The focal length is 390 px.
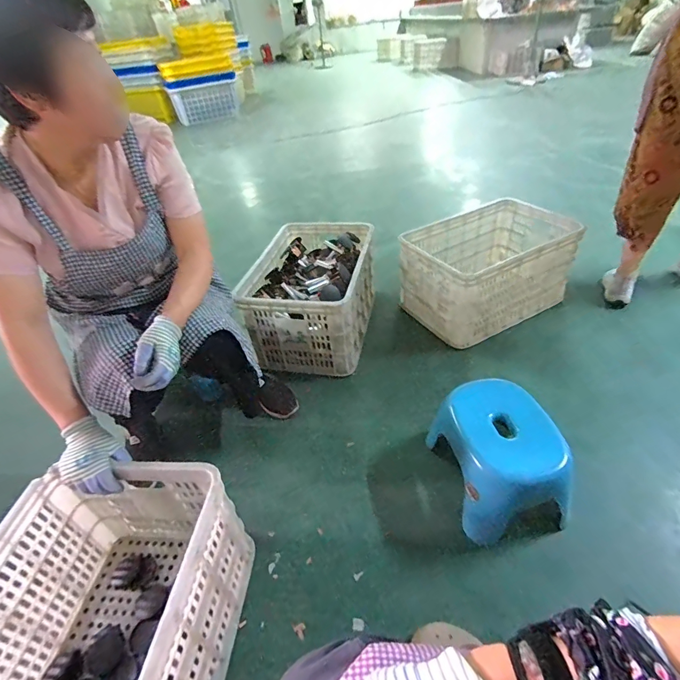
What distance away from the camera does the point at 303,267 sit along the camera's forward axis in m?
1.465

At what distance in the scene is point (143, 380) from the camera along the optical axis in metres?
0.702

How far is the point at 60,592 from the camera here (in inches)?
30.48

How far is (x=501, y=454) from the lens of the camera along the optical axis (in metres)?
0.825

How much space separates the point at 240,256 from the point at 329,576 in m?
2.234

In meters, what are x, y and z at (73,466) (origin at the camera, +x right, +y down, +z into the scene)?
(-0.497, 0.236, 0.723)

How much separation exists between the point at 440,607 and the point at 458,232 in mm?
1262

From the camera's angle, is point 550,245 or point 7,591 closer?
point 7,591

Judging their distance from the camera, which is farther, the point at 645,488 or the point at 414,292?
the point at 414,292

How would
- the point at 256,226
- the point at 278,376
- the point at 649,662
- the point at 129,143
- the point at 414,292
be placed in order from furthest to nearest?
1. the point at 256,226
2. the point at 414,292
3. the point at 278,376
4. the point at 129,143
5. the point at 649,662

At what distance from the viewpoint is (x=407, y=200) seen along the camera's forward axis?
103.27 inches

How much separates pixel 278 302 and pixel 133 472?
0.574 meters

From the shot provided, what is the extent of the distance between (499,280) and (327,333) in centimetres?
58.3

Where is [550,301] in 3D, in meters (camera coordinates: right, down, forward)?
(0.768, -0.140, 1.414)

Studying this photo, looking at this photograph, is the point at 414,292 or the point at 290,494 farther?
the point at 414,292

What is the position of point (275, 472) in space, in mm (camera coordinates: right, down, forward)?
(-166, 343, 1001)

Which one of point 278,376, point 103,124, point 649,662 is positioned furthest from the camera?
point 278,376

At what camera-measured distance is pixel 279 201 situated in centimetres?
252.9

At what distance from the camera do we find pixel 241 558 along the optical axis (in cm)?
81.6

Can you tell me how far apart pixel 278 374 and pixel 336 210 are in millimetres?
1602

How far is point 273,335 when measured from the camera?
1.232 metres

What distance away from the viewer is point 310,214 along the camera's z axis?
8.233 ft

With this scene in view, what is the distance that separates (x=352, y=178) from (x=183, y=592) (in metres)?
2.476
